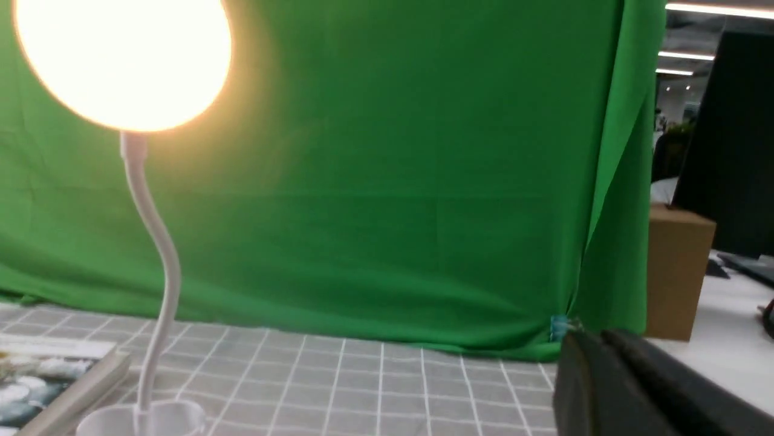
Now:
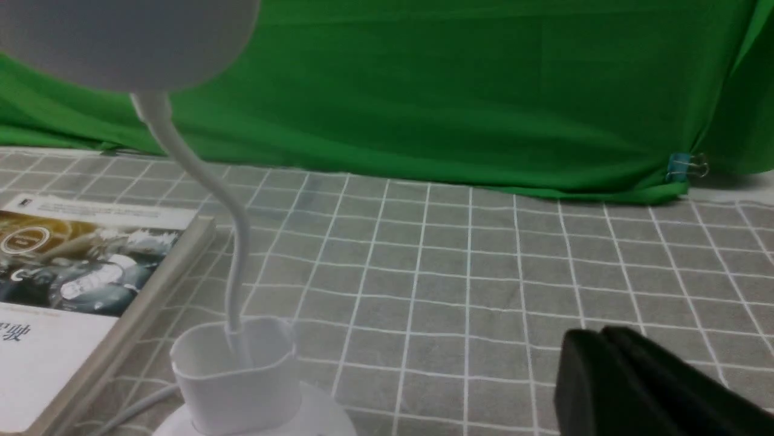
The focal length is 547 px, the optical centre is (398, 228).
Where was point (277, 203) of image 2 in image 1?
[195, 350]
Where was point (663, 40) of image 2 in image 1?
[531, 220]
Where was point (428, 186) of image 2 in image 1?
[343, 341]
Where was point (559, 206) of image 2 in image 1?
[461, 359]
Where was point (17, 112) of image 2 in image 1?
out of view
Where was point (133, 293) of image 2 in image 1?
[38, 409]
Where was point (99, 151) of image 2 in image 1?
[18, 305]
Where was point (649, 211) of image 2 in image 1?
[539, 366]
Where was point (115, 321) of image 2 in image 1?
[15, 431]
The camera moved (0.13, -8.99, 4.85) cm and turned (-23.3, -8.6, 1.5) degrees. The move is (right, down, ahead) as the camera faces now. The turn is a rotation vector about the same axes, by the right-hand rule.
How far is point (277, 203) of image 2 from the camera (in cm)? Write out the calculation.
In image 1: (195, 350)
Lens distortion: small
Corrected for the turn = (195, 350) rotated by (23.3, 8.6, -1.5) degrees = (286, 128)
Disparity in y = 128 - 203 = -75 px
Pixels from centre = 128 - 228 = -100 px
Depth = (focal length * move down - pixels from centre * move ahead) / disparity = (547 * (-8.99) - (-100) * 4.85) / (-75) = (-4917.53 - (-485)) / (-75) = -4432.53 / (-75) = 59.1 cm
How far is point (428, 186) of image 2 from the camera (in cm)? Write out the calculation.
In image 1: (343, 341)
Lens distortion: small
Corrected for the turn = (343, 341) rotated by (23.3, 8.6, -1.5) degrees = (426, 115)
Disparity in y = 115 - 186 = -71 px
Pixels from centre = 115 - 228 = -113 px
Depth = (focal length * move down - pixels from centre * move ahead) / disparity = (547 * (-8.99) - (-113) * 4.85) / (-71) = (-4917.53 - (-548.05)) / (-71) = -4369.48 / (-71) = 61.5 cm
